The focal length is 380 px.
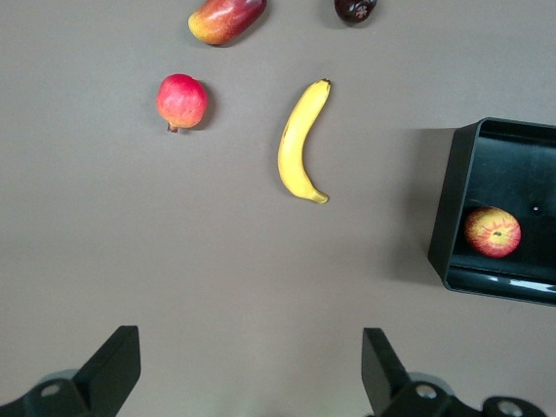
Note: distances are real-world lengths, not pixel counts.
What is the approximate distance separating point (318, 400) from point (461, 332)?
11.08 inches

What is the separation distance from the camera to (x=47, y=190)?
0.657 meters

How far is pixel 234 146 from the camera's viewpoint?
623 mm

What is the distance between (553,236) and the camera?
1.997 feet

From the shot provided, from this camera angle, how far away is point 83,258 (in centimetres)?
67.5

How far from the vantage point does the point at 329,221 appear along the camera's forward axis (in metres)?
0.633

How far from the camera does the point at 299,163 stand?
0.588 meters

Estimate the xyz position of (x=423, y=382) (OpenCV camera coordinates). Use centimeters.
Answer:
(4.3, 5.1, 11.0)

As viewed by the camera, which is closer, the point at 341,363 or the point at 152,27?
the point at 152,27

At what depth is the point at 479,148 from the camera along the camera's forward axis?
0.593m

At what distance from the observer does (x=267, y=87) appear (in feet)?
1.978

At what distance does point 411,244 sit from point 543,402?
367 millimetres

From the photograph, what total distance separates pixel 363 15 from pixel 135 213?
0.482 meters

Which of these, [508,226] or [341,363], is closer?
[508,226]

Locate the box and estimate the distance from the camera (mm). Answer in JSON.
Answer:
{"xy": [451, 209], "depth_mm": 551}

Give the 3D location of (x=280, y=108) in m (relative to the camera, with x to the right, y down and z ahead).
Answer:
(0.004, -0.160, 0.607)

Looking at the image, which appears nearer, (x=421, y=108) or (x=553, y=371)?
(x=421, y=108)

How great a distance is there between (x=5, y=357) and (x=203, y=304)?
0.412 metres
